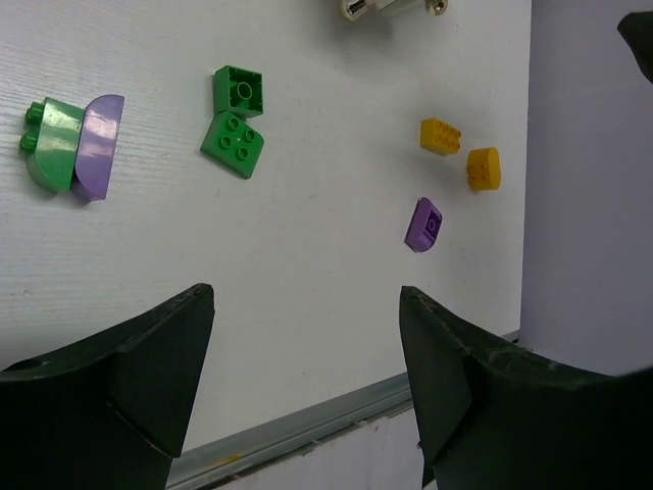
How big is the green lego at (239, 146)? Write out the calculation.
Physical size ≈ 4.3 cm
Opposite edges: (209, 128), (258, 157)
Apparent size = √((258 - 209)² + (157 - 128)²) = 57 px
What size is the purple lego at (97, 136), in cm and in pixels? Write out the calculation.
Physical size ≈ 6.2 cm
Opposite edges: (86, 199), (106, 94)
Apparent size = √((106 - 86)² + (199 - 94)²) = 107 px
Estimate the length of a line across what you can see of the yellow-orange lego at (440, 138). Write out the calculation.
Physical size ≈ 4.5 cm
Opposite edges: (440, 120), (440, 154)
Apparent size = 154 - 120 = 34 px
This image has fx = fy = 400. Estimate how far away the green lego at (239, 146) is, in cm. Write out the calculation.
Depth = focal length × physical size / apparent size = 400 × 4.3 / 57 = 30.2 cm
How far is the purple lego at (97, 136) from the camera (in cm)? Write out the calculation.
Depth = focal length × physical size / apparent size = 400 × 6.2 / 107 = 23.2 cm
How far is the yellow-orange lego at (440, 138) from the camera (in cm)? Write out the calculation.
Depth = focal length × physical size / apparent size = 400 × 4.5 / 34 = 52.9 cm
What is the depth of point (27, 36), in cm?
23.0
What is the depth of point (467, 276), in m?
0.610
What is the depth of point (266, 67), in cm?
34.5
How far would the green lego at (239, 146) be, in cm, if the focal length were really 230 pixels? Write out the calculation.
Depth = focal length × physical size / apparent size = 230 × 4.3 / 57 = 17.4 cm
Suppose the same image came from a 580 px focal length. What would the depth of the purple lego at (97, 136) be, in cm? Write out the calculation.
Depth = focal length × physical size / apparent size = 580 × 6.2 / 107 = 33.6 cm
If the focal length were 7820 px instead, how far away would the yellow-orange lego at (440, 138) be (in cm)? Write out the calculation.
Depth = focal length × physical size / apparent size = 7820 × 4.5 / 34 = 1035.0 cm
